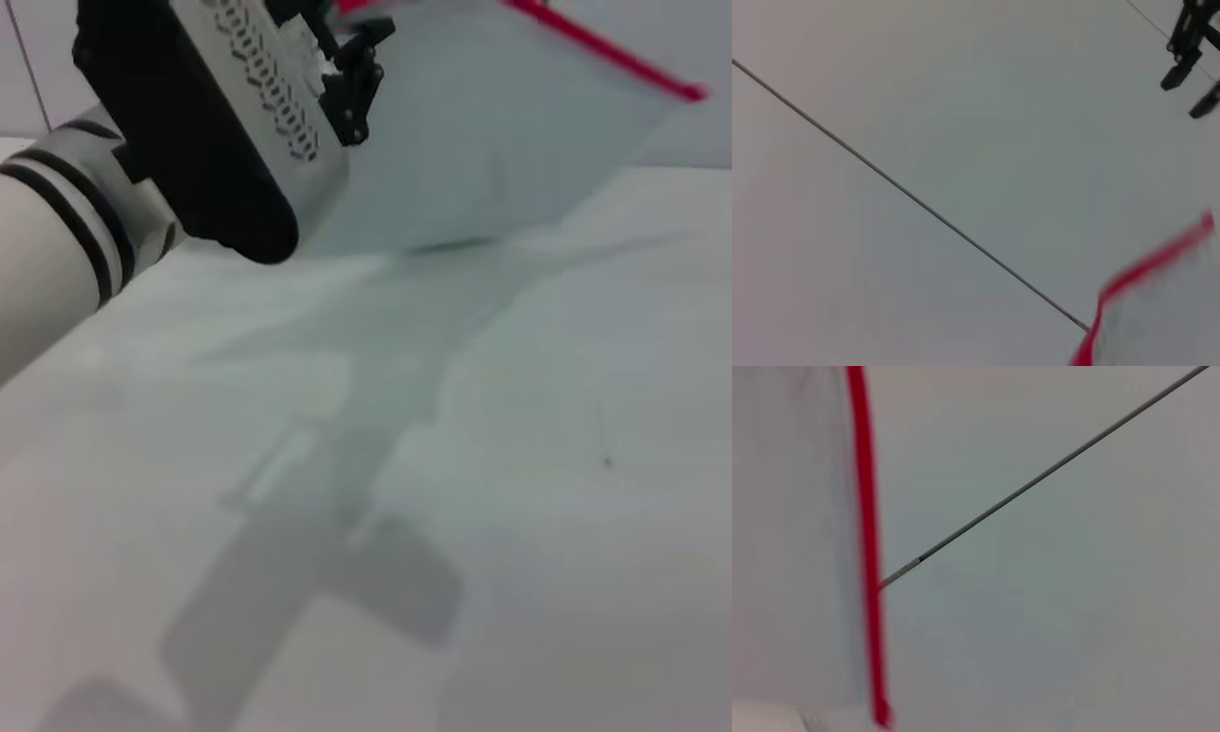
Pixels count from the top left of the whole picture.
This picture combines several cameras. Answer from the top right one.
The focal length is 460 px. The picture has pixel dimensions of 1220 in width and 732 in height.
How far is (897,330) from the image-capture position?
36.6cm

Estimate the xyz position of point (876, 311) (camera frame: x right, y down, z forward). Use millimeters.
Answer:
(-74, 99, 365)

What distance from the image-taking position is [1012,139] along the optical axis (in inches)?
17.66

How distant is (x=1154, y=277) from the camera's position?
47.1 centimetres

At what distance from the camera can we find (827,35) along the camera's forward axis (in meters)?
0.406

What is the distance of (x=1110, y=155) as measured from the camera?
49.2 cm

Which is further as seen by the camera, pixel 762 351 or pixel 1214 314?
pixel 1214 314

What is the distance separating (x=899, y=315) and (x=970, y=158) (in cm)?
15.0

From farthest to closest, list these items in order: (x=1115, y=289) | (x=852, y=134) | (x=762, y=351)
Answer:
(x=1115, y=289), (x=852, y=134), (x=762, y=351)

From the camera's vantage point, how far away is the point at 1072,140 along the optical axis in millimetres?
477

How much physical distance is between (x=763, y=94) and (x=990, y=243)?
22.4 cm

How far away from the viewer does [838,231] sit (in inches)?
14.57

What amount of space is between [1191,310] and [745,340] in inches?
16.16

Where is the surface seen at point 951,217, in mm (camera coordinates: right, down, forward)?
(-17, 29, 404)

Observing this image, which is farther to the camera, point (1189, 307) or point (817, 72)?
point (1189, 307)

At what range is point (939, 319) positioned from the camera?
1.242 ft

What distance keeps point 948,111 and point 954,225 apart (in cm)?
10.7
